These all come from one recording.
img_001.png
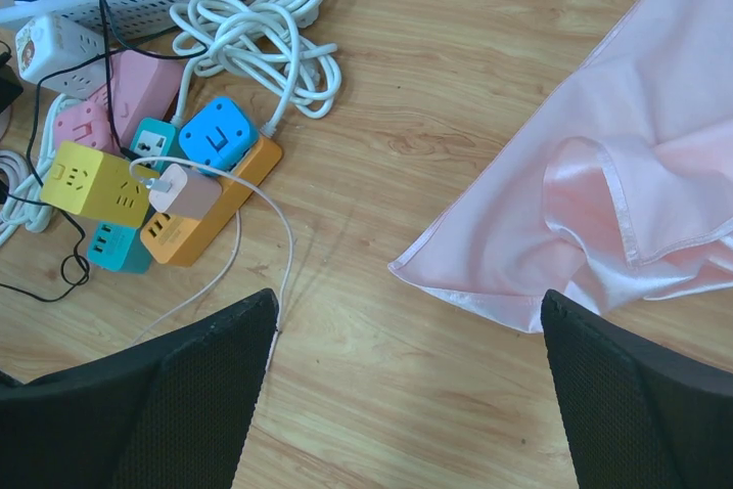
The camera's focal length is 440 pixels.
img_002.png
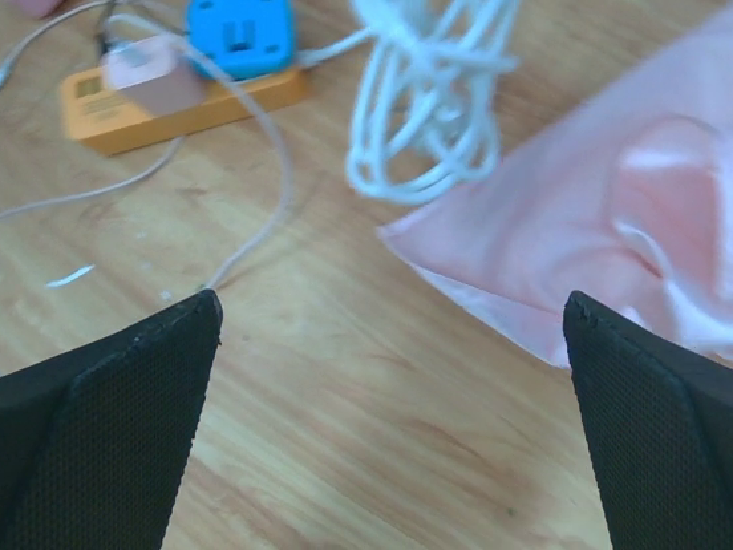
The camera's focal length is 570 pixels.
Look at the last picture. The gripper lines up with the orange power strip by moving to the left.
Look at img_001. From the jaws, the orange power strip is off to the left as seen in the photo.
